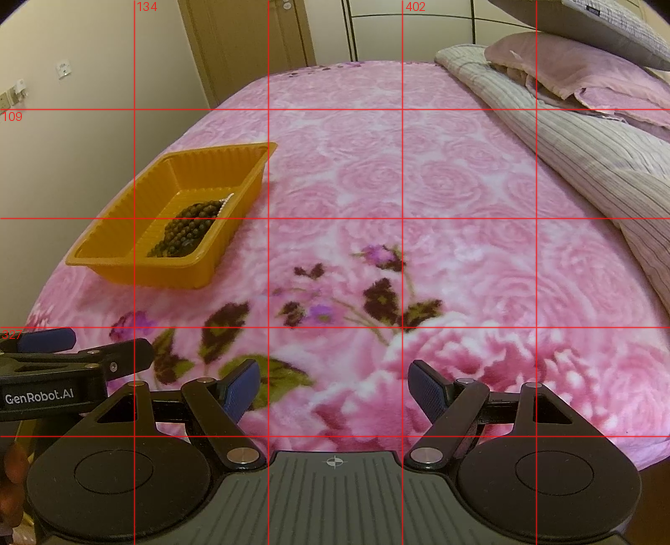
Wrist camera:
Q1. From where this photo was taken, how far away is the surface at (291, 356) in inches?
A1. 9.1 in

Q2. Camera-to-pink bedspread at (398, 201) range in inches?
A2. 14.6 in

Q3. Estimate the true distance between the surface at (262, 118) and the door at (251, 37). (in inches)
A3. 65.9 in

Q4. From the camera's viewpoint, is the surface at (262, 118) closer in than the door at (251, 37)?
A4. Yes

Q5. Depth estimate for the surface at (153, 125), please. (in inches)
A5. 57.9 in

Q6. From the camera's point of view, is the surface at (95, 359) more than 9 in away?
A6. No

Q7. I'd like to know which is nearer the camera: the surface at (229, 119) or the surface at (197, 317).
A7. The surface at (197, 317)

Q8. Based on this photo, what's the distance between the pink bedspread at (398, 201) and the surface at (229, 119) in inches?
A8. 23.6 in

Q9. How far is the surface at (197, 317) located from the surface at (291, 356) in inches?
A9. 4.1 in

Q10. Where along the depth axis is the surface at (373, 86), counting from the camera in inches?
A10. 30.7 in

